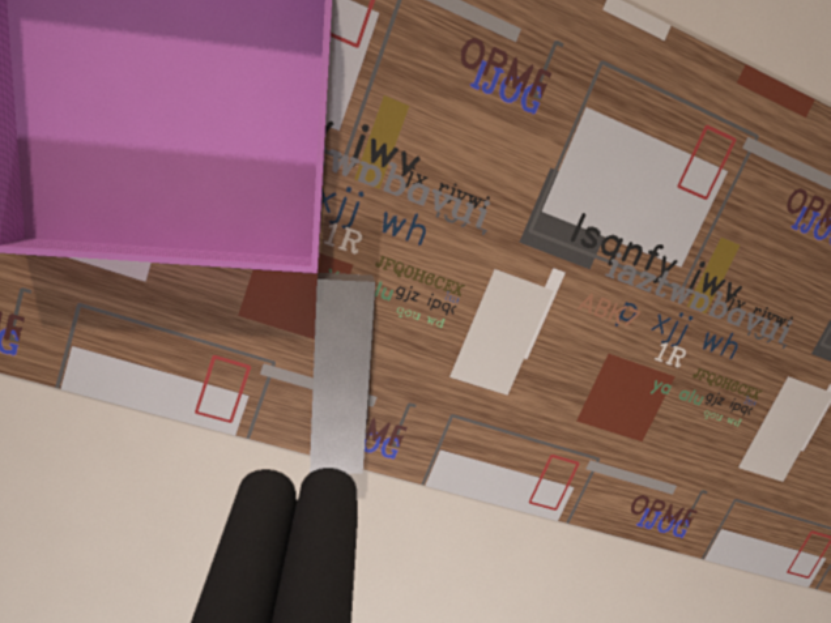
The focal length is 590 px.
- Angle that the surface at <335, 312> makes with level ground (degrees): 0
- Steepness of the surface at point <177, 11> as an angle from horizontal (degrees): 0
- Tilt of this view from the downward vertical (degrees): 18
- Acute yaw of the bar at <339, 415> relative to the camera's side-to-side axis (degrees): 85
